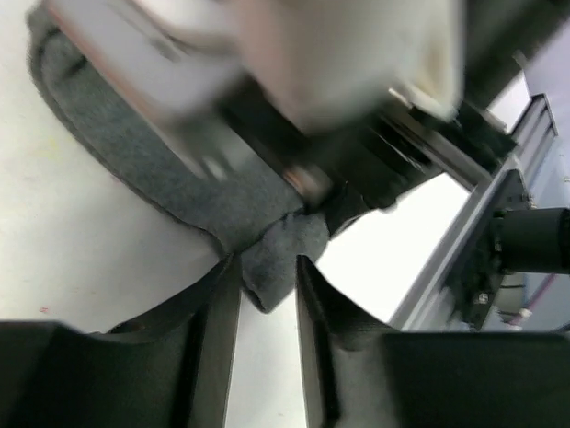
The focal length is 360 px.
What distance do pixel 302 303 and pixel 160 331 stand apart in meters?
0.042

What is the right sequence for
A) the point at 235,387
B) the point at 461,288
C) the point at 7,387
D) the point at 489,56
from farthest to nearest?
the point at 461,288 → the point at 235,387 → the point at 489,56 → the point at 7,387

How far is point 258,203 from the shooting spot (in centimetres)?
19.3

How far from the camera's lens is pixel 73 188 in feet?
0.477

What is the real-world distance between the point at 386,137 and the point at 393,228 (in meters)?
0.196

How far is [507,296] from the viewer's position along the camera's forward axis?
393mm

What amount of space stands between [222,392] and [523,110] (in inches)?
21.38

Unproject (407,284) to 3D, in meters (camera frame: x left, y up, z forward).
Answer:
(-0.098, -0.057, 0.287)

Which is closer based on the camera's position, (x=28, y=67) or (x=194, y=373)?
(x=194, y=373)

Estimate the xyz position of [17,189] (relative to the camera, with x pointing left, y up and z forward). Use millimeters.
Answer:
(101, 9, 134)

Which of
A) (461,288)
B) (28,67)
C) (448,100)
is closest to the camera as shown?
(448,100)

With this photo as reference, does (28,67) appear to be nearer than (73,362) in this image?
No

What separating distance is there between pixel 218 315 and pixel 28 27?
13.8 centimetres

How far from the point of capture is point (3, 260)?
0.130 m

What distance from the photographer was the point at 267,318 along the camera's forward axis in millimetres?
201

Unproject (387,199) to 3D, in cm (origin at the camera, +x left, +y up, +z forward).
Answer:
(-2.7, 0.4, 9.7)

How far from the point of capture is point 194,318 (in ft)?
0.263

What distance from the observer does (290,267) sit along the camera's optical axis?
19.2 centimetres

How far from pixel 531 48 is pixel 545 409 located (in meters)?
0.115

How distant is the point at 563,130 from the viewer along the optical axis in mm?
540

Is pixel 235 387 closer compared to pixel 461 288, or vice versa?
pixel 235 387

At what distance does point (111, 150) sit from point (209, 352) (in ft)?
0.363

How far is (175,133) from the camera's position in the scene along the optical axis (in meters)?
0.055
